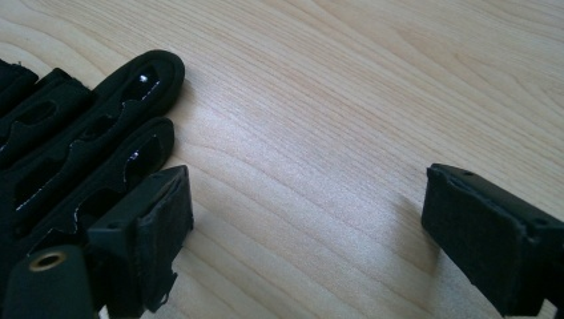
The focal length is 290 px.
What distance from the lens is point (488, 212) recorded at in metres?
0.064

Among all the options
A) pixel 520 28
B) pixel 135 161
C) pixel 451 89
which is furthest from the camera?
pixel 520 28

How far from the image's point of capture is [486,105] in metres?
0.130

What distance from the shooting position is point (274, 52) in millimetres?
144

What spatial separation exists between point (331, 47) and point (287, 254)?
0.343ft

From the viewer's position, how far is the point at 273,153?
4.58 inches

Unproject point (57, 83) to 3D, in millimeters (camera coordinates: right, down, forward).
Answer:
(-91, -31, 117)

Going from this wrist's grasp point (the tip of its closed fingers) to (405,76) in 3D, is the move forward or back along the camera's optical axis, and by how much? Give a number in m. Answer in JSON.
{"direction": "forward", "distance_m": 0.025}

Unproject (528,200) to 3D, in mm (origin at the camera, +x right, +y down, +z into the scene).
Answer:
(94, 15, 109)

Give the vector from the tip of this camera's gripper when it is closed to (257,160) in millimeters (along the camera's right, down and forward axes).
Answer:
(-18, -6, 3)

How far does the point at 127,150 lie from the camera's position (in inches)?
4.17

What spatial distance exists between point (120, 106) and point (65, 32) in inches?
3.06

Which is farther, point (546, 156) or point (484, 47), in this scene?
point (484, 47)

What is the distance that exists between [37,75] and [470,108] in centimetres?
20.1

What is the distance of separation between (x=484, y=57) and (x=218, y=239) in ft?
0.505

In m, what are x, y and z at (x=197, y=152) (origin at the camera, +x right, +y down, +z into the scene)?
(-0.034, -0.003, 0.116)

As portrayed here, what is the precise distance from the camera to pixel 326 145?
11.8 centimetres

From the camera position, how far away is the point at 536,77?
0.138 metres

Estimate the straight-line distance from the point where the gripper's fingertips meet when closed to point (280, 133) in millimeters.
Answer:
21

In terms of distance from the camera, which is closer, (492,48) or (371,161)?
(371,161)

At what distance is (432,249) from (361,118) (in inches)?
2.27

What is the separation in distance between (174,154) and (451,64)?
0.450 ft

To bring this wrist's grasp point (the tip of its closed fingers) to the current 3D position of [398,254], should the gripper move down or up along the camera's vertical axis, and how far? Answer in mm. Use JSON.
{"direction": "down", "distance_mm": 26}

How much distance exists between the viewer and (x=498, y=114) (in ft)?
0.418

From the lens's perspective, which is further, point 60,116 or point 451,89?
point 451,89

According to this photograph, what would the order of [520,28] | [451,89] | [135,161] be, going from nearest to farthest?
[135,161] < [451,89] < [520,28]

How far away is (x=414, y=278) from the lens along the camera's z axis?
94 mm
